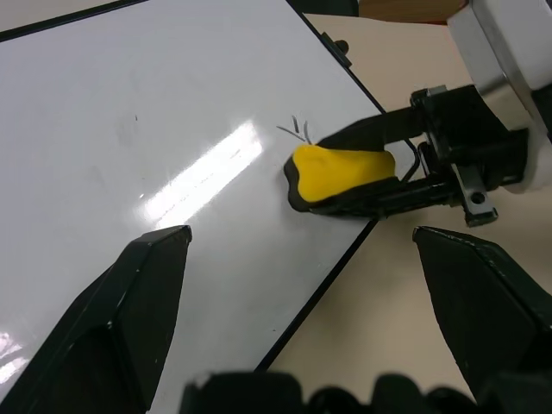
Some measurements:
point (533,103) or point (232,379) nearer camera ... point (232,379)
distance from point (453,250) to point (266,57) (metres) ... 0.190
point (520,73) distance to camera (metres) ... 0.106
3D distance between point (520,73) and point (533,103) (metres) ... 0.011
point (258,170) distance to camera (metres) ... 0.194
